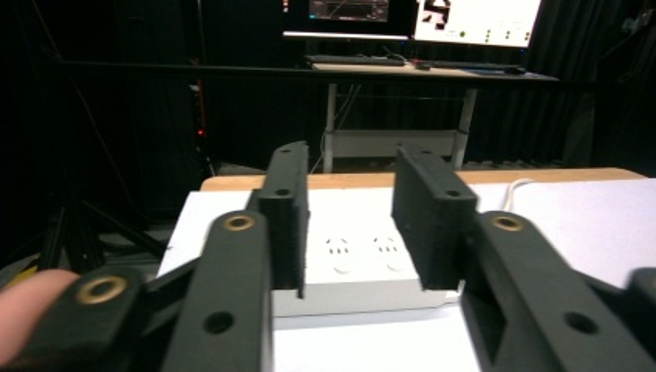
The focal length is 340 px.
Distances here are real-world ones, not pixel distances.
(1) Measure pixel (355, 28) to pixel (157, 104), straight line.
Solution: Around 3.1 feet
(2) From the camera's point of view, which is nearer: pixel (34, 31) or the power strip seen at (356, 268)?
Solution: The power strip seen at (356, 268)
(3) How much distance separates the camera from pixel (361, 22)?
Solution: Around 5.2 feet
